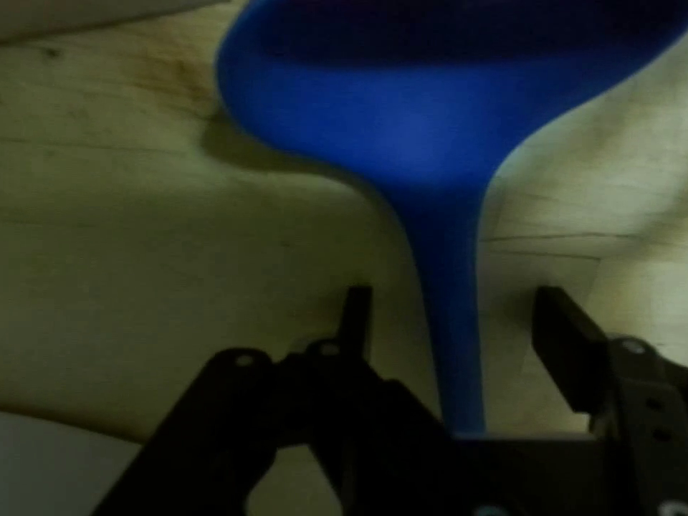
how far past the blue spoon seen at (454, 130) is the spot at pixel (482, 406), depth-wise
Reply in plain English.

The spot at pixel (482, 406) is farther by 4.0 cm.

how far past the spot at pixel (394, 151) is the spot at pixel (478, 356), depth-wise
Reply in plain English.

The spot at pixel (478, 356) is farther by 3.0 cm.

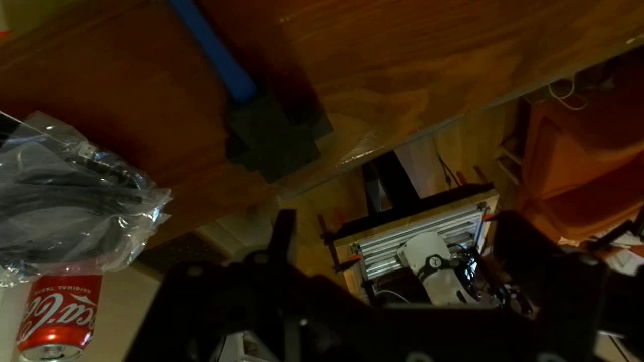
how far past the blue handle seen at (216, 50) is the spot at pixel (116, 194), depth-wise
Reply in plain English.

The spot at pixel (116, 194) is farther by 5.1 cm.

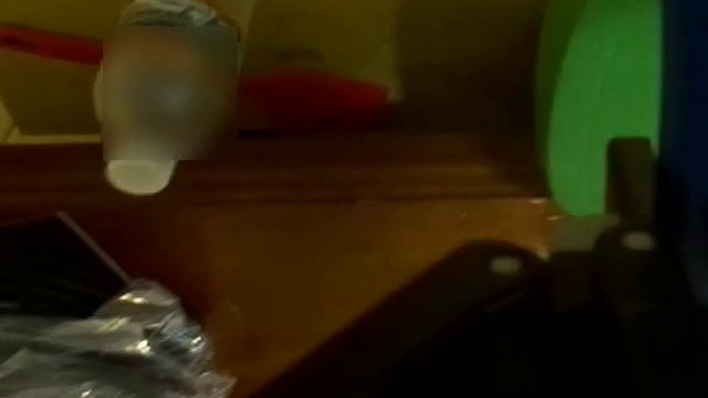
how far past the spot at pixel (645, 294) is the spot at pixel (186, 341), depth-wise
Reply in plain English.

The spot at pixel (186, 341) is farther by 48.7 cm.

